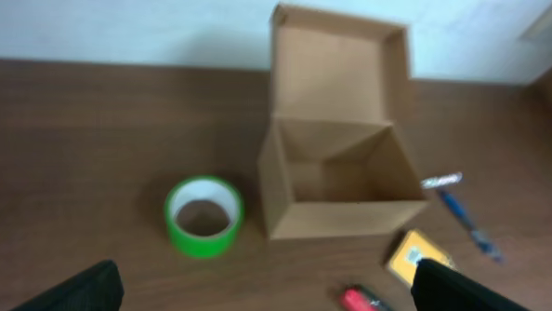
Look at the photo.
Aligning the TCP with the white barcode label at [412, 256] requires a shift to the right.
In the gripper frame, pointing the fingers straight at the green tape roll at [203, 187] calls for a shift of 8.9 centimeters left and 12.3 centimeters down.
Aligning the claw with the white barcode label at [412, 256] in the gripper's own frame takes 20.1 centimeters right and 22.9 centimeters down.
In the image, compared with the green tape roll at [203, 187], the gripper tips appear lower.
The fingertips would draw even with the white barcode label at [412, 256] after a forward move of 25.9 centimeters.
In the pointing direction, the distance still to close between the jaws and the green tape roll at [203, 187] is 27.1 centimeters.
